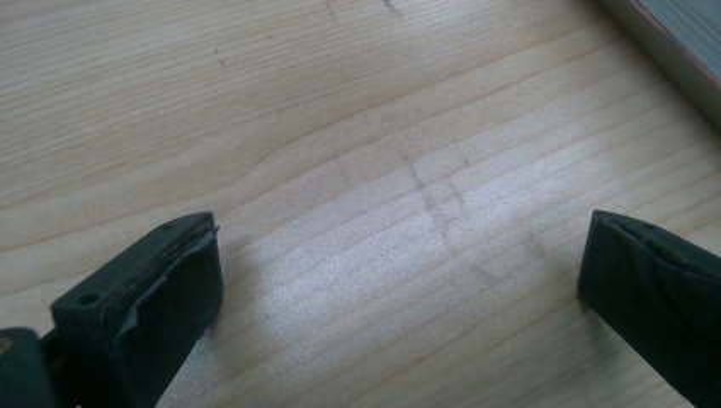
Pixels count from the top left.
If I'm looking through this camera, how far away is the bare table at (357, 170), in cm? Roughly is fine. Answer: 11
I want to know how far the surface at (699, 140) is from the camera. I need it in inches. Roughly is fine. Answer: 4
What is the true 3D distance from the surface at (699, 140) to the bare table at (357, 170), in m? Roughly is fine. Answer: 0.11
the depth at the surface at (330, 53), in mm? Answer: 126
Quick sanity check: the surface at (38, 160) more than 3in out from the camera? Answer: yes
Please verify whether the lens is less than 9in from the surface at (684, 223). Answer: yes
